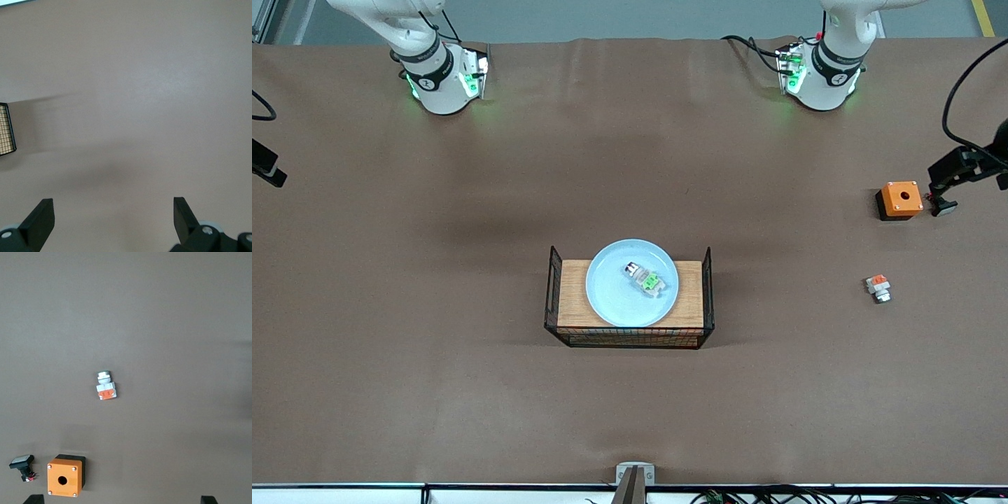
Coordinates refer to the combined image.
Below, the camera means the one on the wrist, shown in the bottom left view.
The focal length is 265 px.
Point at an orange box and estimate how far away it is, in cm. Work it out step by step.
Position in the image: (65, 475)
Endpoints: (66, 458), (66, 496)
Size in pixels = 496 - 458 = 38 px
True size ≈ 8.7 cm
Distance = focal length * true size / size in pixels = 265 * 8.7 / 38 = 60.7 cm
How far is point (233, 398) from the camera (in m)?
0.594
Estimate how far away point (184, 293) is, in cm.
56.4
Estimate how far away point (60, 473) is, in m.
0.597
